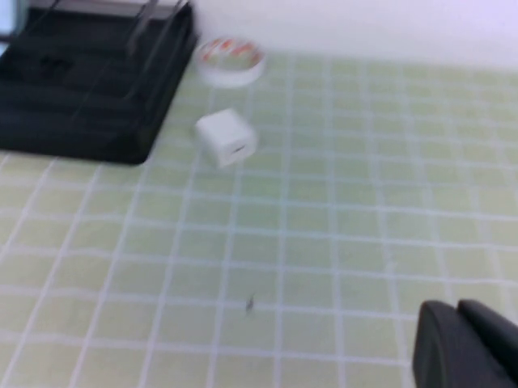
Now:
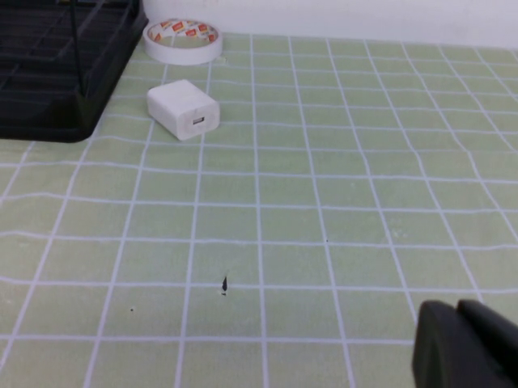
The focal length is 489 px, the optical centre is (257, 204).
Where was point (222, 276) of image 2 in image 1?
[248, 298]
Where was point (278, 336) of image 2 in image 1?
[289, 351]
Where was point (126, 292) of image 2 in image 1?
[173, 306]
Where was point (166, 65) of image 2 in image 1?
[213, 88]
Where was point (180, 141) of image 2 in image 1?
[221, 168]
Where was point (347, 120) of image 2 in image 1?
[368, 149]
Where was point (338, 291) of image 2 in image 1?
[342, 315]
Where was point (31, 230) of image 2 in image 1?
[101, 249]
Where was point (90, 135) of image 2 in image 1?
[146, 159]
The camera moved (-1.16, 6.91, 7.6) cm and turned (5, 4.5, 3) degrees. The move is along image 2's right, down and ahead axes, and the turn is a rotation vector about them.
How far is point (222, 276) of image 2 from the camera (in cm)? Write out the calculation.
In image 1: (248, 298)
Lens distortion: small
Corrected for the turn = (248, 298) rotated by (-5, -4.5, -3) degrees = (215, 345)
Shift in y = 345 - 276 = 69 px
Pixels from centre = 345 - 204 = 141 px
Depth = (focal length * move down - pixels from centre * move ahead) / shift = (489 * 6.91 - 141 * 7.6) / 69 = (3378.99 - 1071.6) / 69 = 2307.39 / 69 = 33.4 cm
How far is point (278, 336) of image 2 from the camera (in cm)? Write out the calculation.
In image 1: (289, 351)
Lens distortion: small
Corrected for the turn = (289, 351) rotated by (-5, -4.5, -3) degrees = (260, 397)
Shift in y = 397 - 336 = 61 px
Pixels from centre = 397 - 204 = 193 px
Depth = (focal length * move down - pixels from centre * move ahead) / shift = (489 * 6.91 - 193 * 7.6) / 61 = (3378.99 - 1466.8) / 61 = 1912.19 / 61 = 31.3 cm
